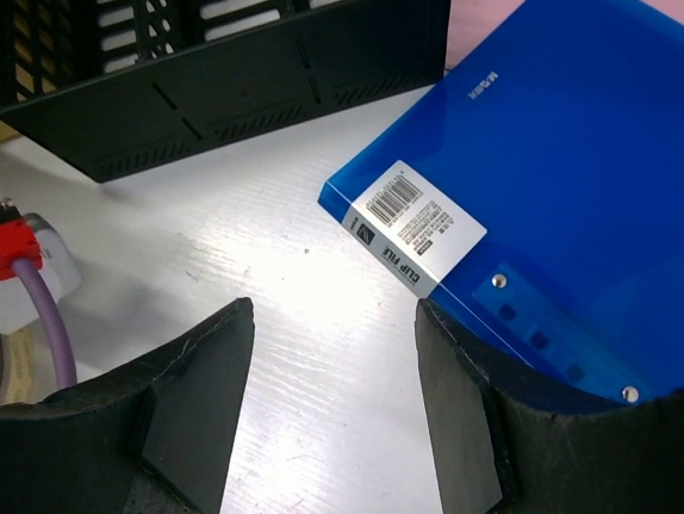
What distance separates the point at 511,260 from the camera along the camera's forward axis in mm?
266

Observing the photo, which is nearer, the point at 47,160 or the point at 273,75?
the point at 273,75

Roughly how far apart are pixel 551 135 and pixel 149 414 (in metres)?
0.283

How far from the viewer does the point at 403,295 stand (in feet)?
0.915

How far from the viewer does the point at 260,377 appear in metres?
0.278

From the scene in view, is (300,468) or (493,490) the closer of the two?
(493,490)

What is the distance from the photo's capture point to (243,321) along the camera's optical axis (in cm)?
13.8

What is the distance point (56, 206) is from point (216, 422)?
0.949 feet

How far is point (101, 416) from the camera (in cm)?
6.2

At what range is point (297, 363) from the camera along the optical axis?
0.277m

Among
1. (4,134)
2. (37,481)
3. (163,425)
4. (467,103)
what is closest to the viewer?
(37,481)

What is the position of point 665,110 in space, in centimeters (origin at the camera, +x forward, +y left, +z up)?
(28.1, -19.9, 9.0)

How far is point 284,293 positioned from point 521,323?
0.139m

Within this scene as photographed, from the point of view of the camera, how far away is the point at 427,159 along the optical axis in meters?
0.290

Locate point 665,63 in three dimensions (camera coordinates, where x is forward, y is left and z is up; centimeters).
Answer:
(29.0, -20.5, 12.3)

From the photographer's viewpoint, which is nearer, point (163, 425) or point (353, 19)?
point (163, 425)

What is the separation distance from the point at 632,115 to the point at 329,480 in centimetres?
28.2

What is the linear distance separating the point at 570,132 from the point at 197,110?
229mm

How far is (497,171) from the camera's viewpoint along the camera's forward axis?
283 mm

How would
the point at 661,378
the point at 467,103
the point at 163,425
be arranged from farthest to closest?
the point at 467,103, the point at 661,378, the point at 163,425

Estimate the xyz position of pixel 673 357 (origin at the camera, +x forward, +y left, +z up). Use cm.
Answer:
(24.4, -17.6, -5.3)

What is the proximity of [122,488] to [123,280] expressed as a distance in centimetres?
26.6

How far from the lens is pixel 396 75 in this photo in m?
0.295
